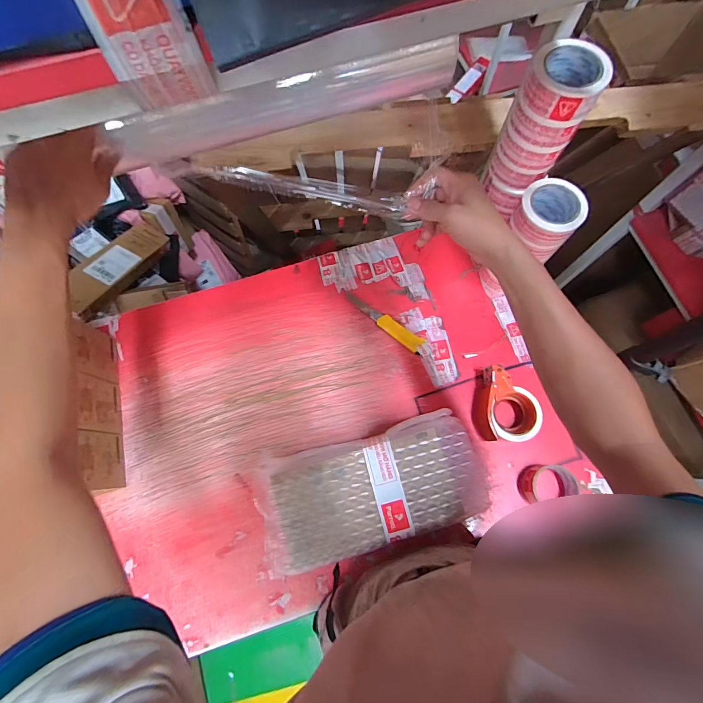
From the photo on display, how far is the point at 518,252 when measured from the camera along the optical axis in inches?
14.98

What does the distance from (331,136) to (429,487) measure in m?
0.687

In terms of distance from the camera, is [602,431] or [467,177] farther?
[467,177]

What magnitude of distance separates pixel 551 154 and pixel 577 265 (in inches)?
25.45

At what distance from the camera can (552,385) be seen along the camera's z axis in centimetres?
40.3

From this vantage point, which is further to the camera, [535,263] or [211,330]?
[211,330]

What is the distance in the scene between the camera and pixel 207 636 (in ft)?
2.110

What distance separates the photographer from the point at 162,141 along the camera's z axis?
17.71 inches

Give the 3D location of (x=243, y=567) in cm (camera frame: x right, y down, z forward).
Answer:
(-20.4, 40.5, 67.4)

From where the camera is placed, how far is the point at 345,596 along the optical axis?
59.4 centimetres

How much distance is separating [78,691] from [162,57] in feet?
1.099

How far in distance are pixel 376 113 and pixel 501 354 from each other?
1.794 ft

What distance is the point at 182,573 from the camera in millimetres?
681

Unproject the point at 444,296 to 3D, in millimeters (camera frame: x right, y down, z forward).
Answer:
(220, -130, 852)

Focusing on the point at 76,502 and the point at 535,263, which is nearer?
the point at 76,502

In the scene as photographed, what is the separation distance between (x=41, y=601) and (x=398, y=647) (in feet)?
0.867

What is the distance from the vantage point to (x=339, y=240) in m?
1.765

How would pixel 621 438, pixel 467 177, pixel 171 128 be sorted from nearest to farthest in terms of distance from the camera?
pixel 621 438 < pixel 467 177 < pixel 171 128

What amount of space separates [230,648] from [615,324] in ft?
5.844

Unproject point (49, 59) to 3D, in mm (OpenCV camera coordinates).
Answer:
(-162, -157, 192)

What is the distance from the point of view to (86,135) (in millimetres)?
393

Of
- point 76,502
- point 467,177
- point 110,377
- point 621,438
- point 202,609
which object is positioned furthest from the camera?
point 110,377

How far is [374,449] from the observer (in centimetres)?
60.4
